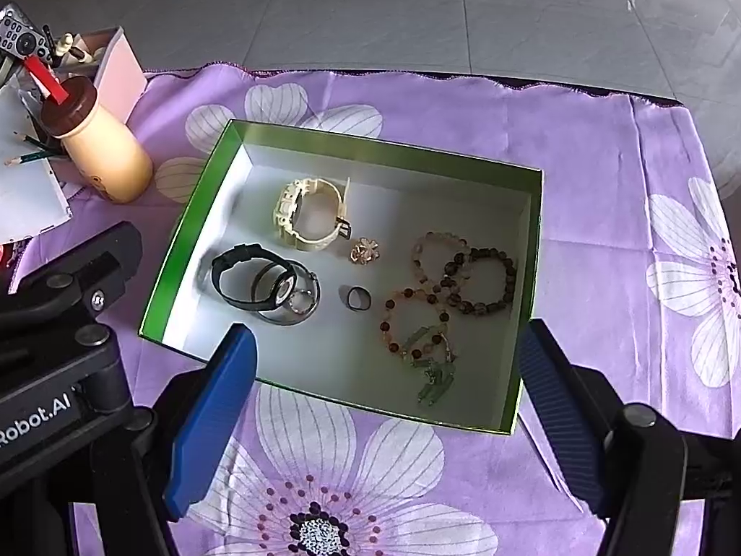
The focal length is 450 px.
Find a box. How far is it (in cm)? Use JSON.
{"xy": [403, 191], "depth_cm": 41.1}
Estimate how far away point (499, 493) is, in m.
0.290
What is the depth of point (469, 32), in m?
1.147
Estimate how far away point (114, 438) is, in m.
0.070
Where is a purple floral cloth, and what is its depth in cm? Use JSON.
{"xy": [351, 544], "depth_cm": 27.4}
